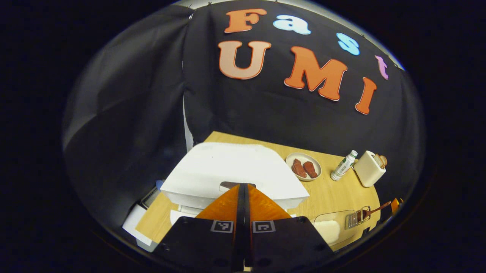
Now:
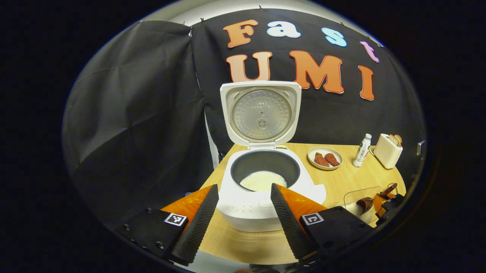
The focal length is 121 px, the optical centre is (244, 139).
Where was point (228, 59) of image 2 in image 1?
[220, 44]
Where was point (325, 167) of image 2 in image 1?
[301, 177]
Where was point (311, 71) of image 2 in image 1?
[309, 71]
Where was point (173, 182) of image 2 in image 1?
[143, 171]
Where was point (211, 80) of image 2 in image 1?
[197, 65]
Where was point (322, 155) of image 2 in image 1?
[301, 163]
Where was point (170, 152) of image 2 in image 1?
[141, 140]
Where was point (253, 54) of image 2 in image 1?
[250, 43]
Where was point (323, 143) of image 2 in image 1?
[304, 148]
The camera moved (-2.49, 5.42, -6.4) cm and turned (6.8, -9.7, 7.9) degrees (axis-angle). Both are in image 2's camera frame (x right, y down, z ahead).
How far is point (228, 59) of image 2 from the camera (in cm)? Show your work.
Same point in image 1: (220, 44)
Lens distortion: too large to triangulate
Depth by eye ≈ 70.0 cm
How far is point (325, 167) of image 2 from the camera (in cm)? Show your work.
Same point in image 1: (301, 177)
Lens distortion: too large to triangulate
Depth by eye ≈ 46.0 cm
